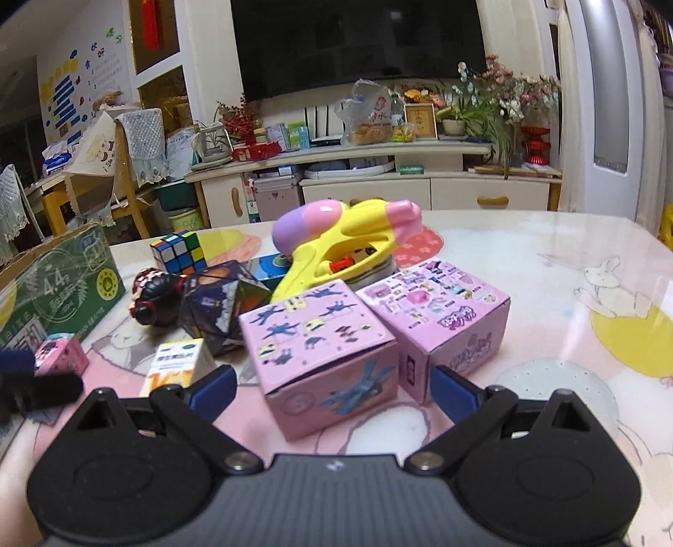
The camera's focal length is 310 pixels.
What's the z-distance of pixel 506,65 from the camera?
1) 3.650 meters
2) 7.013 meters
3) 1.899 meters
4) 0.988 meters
4
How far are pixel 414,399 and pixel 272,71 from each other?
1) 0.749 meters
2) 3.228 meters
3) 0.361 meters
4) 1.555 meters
4
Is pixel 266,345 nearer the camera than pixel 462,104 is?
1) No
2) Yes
2
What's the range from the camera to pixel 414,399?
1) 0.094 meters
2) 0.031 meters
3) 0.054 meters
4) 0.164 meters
4
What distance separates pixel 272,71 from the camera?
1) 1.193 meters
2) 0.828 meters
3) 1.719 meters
1
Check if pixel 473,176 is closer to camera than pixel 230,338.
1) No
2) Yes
1
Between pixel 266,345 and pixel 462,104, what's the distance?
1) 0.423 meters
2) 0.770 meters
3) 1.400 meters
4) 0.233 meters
3
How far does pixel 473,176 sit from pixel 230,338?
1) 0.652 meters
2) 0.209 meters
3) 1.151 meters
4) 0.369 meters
3
